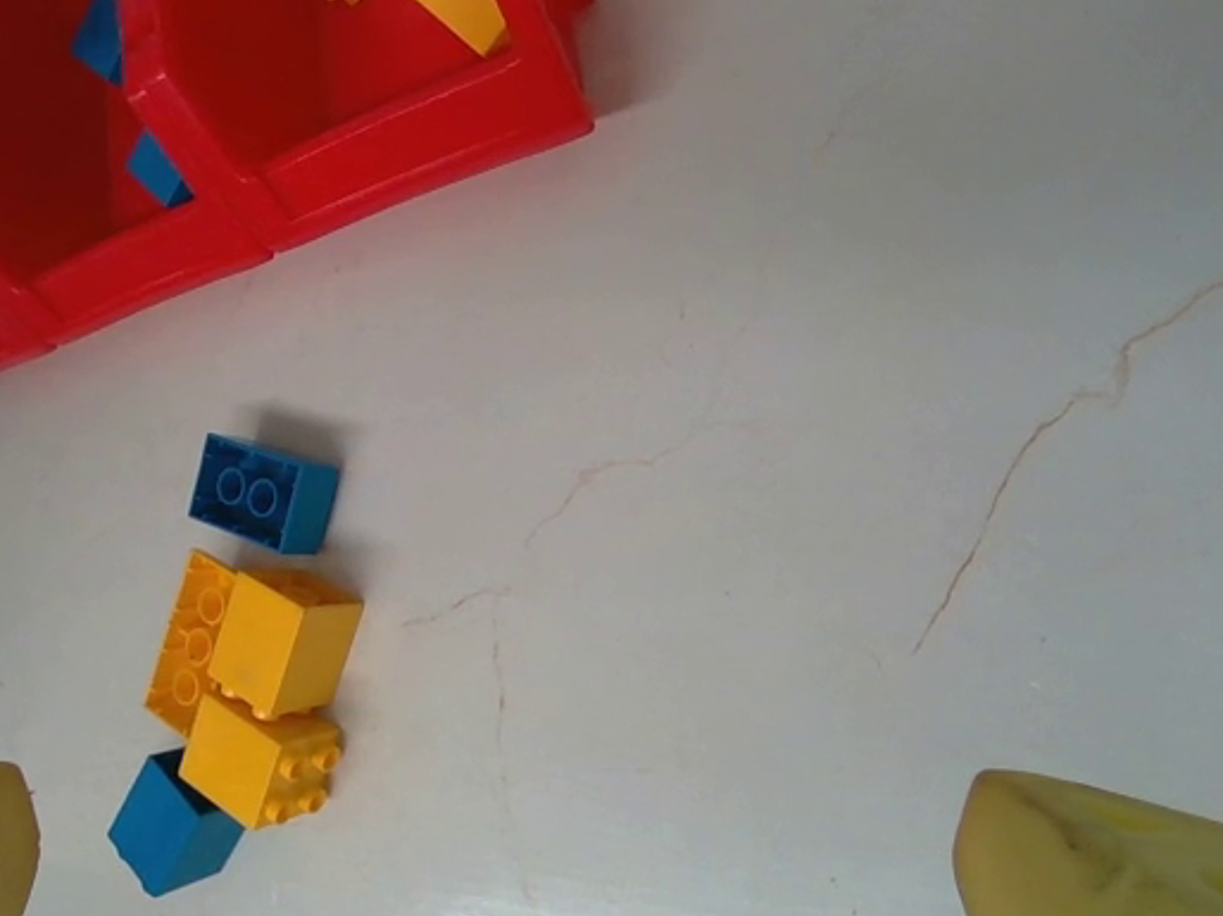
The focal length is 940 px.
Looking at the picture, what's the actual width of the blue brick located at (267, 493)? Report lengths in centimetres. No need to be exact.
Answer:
3 cm
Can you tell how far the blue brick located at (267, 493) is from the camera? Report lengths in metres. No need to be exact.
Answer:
0.33 m
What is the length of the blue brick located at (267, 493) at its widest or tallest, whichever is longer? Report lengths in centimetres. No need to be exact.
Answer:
5 cm
